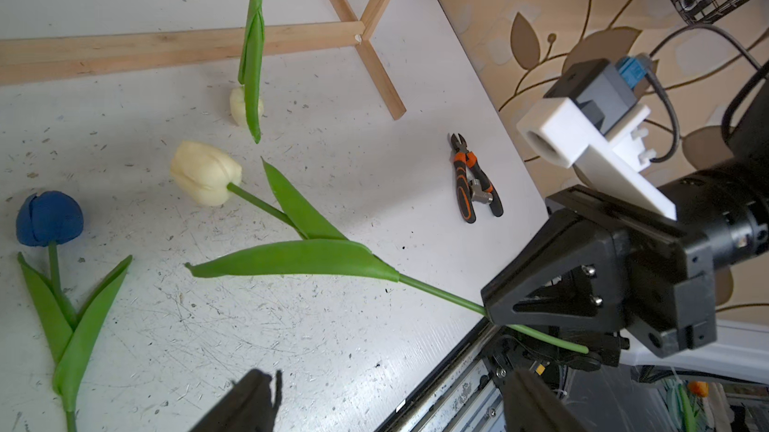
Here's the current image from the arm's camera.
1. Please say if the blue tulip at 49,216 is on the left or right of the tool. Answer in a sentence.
For alignment with the blue tulip at 49,216, the direction of travel is left.
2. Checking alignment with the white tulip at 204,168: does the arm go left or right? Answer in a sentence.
To center on the white tulip at 204,168, the arm must translate left.
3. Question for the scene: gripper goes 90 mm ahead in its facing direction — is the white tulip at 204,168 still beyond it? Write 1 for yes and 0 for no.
1
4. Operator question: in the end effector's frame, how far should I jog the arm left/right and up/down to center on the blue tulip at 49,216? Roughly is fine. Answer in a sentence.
In the gripper's own frame, pointing the fingers straight at the blue tulip at 49,216 calls for a shift of 27 cm to the left and 3 cm down.
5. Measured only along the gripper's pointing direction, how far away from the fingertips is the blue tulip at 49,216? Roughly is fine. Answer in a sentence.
Depth-wise, along the approach, the blue tulip at 49,216 lies in front of the fingers by 15 cm.
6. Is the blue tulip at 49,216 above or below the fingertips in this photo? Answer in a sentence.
In the photo, the blue tulip at 49,216 is above the fingertips.
